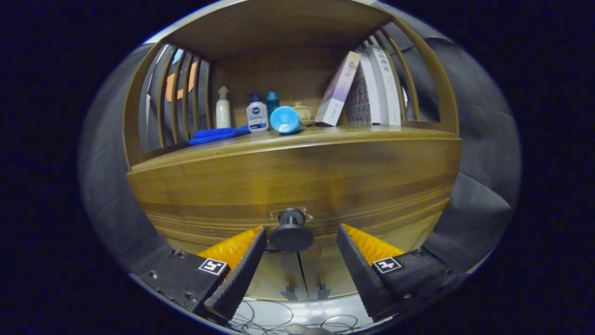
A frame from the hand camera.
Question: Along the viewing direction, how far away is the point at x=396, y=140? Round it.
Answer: Roughly 13 cm.

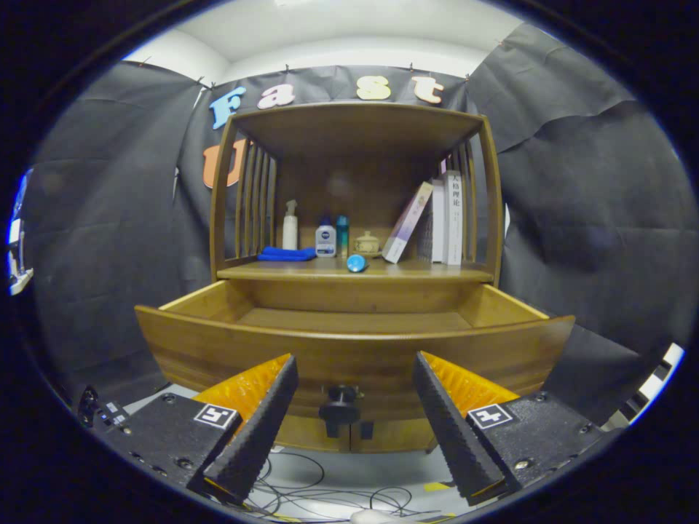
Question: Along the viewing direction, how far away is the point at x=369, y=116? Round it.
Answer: Roughly 41 cm.

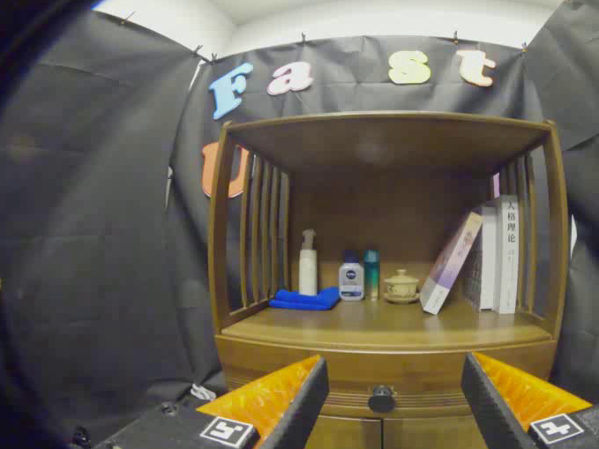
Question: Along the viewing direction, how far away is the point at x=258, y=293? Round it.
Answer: Roughly 58 cm.

